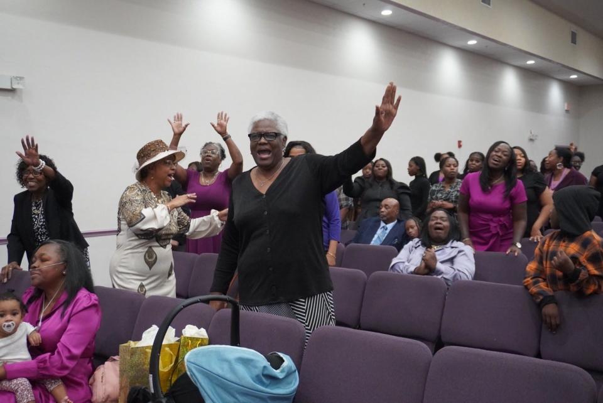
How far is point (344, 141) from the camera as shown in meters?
8.81

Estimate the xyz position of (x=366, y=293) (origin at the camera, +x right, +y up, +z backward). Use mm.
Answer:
(376, -532, -3328)

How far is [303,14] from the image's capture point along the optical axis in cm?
795

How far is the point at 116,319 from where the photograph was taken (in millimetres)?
2830

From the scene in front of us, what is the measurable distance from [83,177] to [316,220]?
166 inches

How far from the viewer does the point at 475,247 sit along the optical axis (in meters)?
4.14

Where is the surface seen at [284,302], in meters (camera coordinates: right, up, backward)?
(-0.07, -0.40, -2.28)

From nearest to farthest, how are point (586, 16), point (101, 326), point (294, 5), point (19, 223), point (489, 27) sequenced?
point (101, 326), point (19, 223), point (294, 5), point (489, 27), point (586, 16)

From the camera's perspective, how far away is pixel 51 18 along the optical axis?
5.55 meters

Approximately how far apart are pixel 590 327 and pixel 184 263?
2.68 metres

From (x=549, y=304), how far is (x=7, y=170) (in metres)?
4.73

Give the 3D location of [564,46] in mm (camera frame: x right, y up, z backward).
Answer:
(5622, 3325, -12312)

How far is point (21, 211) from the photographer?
3729 mm

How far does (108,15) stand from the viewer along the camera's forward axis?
598 cm

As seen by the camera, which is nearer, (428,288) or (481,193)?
(428,288)

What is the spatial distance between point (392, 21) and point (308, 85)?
206 centimetres

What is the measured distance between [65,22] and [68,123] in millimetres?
983

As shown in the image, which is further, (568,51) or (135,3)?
(568,51)

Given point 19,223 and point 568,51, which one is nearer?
point 19,223

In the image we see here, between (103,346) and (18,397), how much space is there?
1.91ft

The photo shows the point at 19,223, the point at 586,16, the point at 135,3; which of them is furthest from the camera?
the point at 586,16

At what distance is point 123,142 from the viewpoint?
6.12m

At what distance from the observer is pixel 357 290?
3.37 metres
